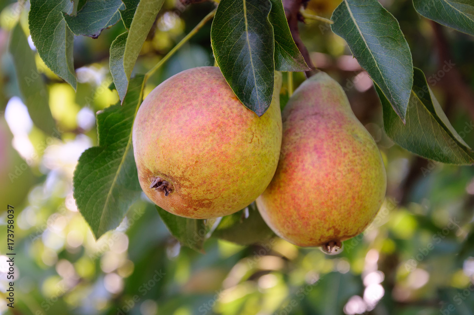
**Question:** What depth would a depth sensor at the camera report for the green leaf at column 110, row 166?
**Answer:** 31.9 cm

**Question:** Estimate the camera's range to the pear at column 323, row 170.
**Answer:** 28.3 cm

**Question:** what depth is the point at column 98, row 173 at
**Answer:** 31.9 cm

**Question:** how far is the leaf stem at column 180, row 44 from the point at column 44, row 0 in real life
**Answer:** 7.1 cm

